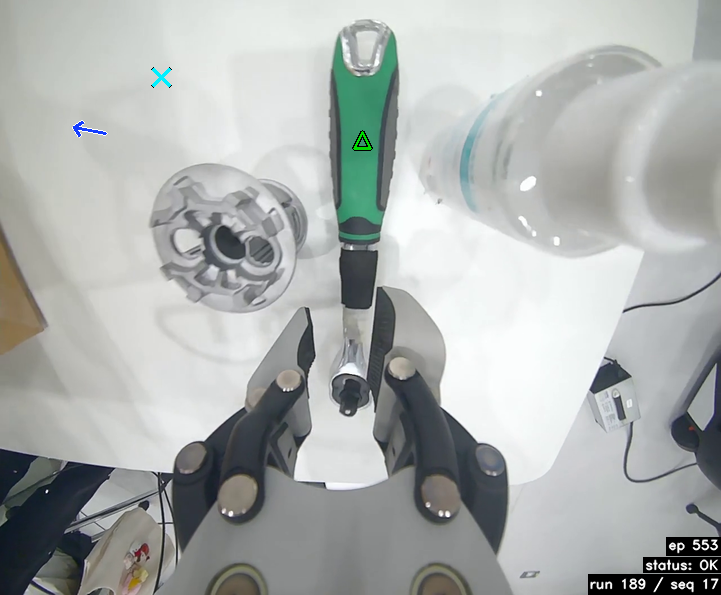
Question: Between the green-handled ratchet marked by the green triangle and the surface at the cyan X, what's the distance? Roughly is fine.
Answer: 4 inches

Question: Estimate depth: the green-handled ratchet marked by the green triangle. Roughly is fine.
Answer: 4 inches

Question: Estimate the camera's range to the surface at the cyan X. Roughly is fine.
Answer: 5 inches

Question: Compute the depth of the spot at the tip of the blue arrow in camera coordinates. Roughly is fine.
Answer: 6 inches

